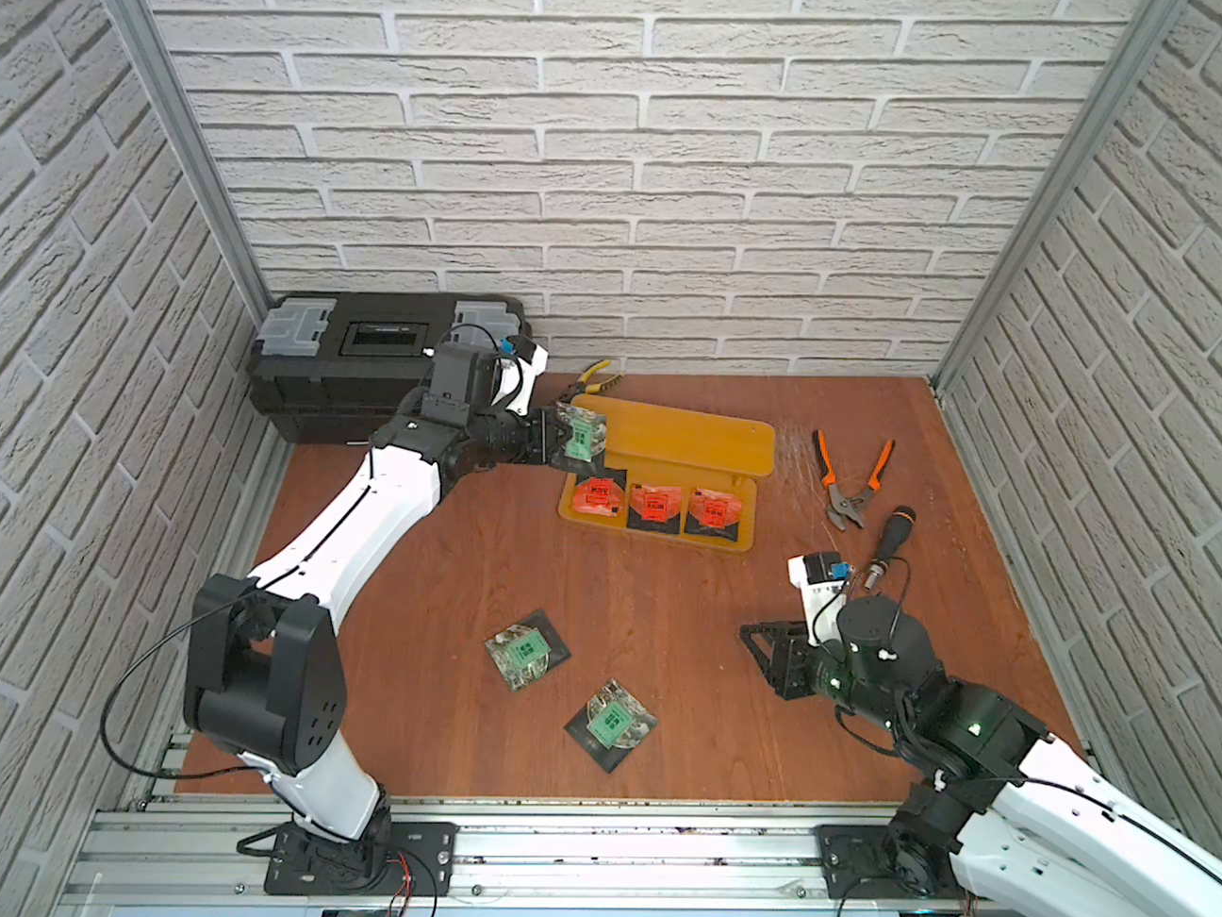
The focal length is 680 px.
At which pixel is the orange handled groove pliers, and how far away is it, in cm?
(841, 509), 104.7 cm
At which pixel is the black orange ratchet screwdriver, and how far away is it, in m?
(904, 516), 1.013 m
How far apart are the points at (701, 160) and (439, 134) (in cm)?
36.3
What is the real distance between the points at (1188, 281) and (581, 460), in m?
0.716
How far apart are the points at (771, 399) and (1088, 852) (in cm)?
80.7
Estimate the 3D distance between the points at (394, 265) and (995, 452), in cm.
103.0
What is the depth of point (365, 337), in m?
1.048
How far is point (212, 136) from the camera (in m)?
0.931
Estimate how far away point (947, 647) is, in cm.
92.1
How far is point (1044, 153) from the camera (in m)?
0.950
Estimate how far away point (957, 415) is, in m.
1.242
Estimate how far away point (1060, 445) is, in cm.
96.7
